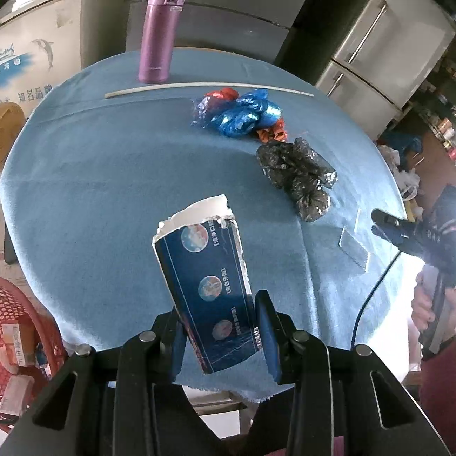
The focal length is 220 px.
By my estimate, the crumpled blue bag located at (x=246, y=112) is 26.5 centimetres from the camera.
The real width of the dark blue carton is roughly 3.6 centimetres.
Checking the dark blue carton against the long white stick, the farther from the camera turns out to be the long white stick.
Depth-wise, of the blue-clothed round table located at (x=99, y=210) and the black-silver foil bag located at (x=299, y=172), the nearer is the blue-clothed round table.
